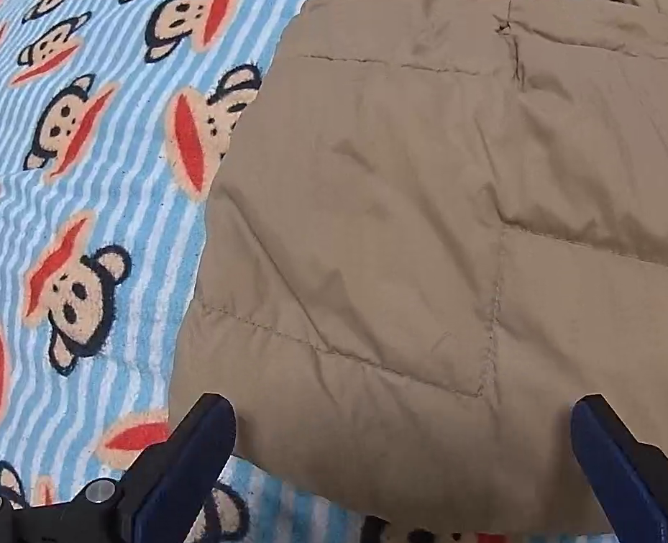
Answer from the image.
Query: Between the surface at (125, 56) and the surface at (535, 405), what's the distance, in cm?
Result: Around 31.6 cm.
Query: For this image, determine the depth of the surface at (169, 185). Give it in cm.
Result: 22.1 cm or so.
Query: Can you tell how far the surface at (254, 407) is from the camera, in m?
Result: About 0.138 m from the camera.
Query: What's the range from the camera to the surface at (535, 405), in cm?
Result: Looks like 11.9 cm.
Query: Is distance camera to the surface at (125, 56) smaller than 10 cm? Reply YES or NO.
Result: NO
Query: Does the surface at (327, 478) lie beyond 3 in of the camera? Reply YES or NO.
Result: YES
